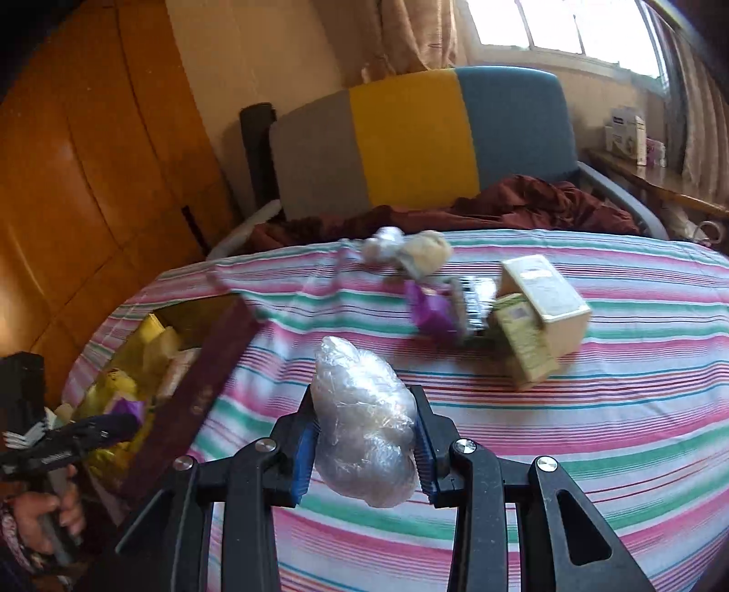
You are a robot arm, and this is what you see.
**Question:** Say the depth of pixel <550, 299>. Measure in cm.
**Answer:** around 19.6 centimeters

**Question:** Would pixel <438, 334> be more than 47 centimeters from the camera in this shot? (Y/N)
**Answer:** N

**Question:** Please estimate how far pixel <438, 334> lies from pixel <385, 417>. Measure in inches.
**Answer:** around 6.7 inches

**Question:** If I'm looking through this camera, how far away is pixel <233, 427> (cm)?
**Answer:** around 23.6 centimeters

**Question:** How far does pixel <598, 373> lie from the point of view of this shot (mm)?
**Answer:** around 180 millimeters

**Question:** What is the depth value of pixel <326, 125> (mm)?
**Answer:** around 838 millimeters

